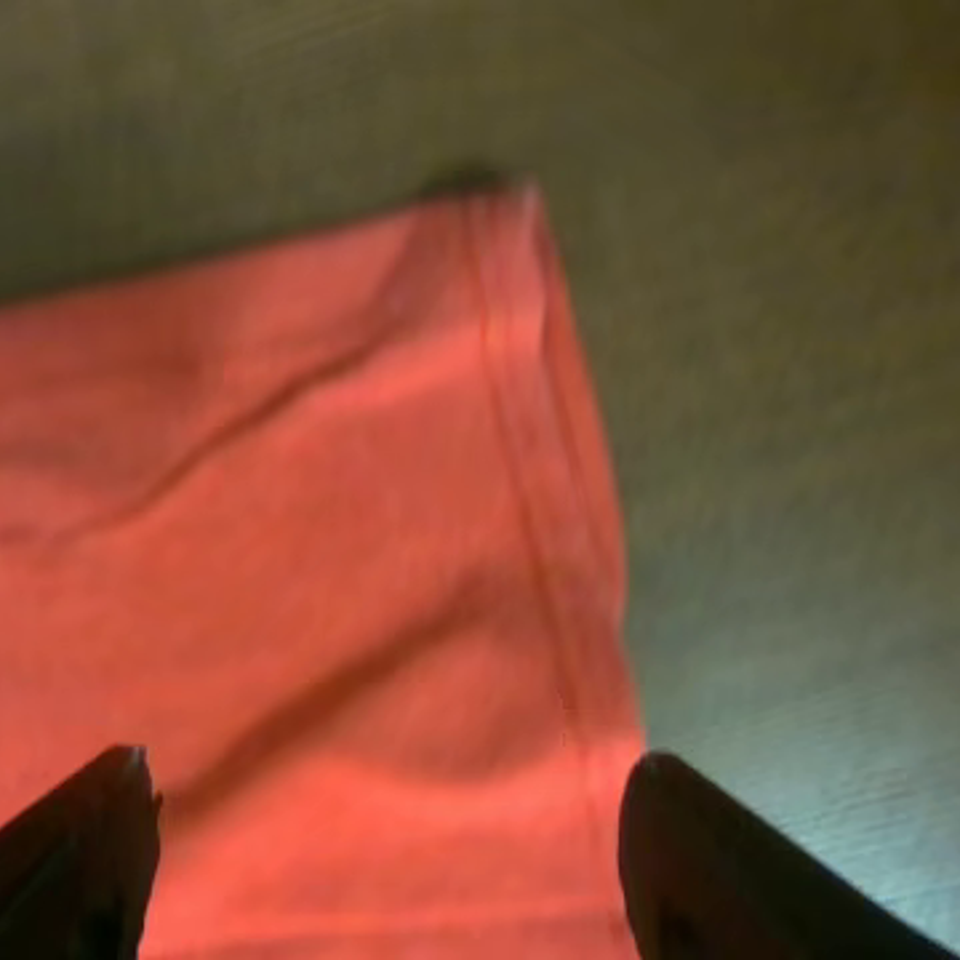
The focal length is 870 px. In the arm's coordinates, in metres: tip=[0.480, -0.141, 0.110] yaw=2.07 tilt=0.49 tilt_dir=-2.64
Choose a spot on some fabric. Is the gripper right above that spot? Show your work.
Fabric: at (185, 510)
Where the gripper would land: (390, 653)
Offset right in the image ≈ -0.050 m
Offset up in the image ≈ 0.034 m
Image right, in the arm's axes = (cos(yaw), sin(yaw)) = (cos(2.07), sin(2.07)) = (-0.479, 0.878)
Image up, in the arm's axes = (-sin(yaw), cos(yaw)) = (-0.878, -0.479)
Move = offset right × image right + offset up × image up = -0.050 × (-0.479, 0.878) + 0.034 × (-0.878, -0.479) = (-0.006, -0.060) m
New position = tip + move = (0.480, -0.141) + (-0.006, -0.060) = (0.474, -0.201) m
Distance to move = √((-0.006)² + (-0.060)²) = 0.060 m
Lined up (within 0.02 m)? 0.060 ≥ 0.02, so no
